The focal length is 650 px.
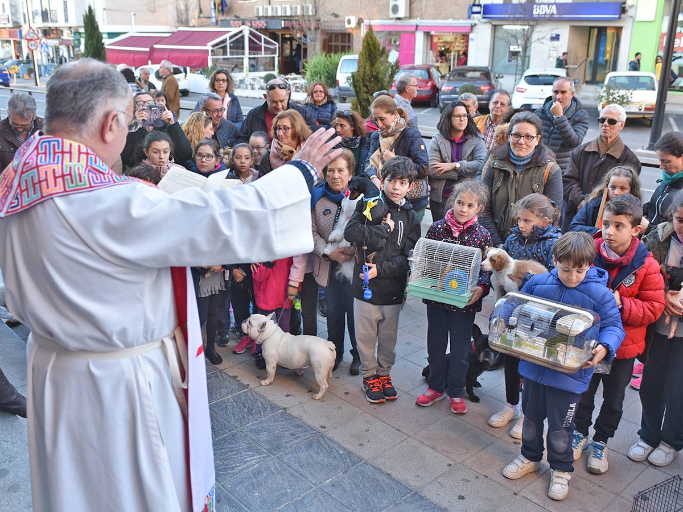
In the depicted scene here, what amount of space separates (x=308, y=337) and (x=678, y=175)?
116 inches

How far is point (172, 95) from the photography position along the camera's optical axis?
1059cm

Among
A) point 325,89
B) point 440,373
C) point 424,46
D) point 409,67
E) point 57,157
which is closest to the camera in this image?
point 57,157

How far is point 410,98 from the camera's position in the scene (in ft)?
24.9

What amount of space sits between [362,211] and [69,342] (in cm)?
265

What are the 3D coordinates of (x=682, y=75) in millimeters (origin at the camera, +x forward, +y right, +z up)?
(24545, 12812, 6786)

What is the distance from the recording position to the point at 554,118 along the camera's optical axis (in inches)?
264

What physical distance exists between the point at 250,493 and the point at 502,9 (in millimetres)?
31903

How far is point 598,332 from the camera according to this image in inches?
138

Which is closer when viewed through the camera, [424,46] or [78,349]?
[78,349]

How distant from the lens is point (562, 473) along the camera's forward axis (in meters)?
3.74

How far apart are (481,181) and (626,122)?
18.3 m

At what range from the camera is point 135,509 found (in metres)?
2.27

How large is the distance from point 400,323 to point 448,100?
17.2 metres

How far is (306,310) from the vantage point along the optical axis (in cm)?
538

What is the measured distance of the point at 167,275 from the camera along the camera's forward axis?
2.20 m

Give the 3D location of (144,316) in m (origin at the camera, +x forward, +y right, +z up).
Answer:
(2.15, -0.65, -0.20)

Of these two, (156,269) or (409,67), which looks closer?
(156,269)

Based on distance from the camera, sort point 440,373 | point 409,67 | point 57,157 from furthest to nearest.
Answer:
1. point 409,67
2. point 440,373
3. point 57,157

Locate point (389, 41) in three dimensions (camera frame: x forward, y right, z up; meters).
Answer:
(36.25, 2.67, 11.88)

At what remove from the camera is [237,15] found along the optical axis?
44665mm

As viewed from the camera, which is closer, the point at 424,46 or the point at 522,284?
the point at 522,284

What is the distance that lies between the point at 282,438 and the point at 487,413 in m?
1.47
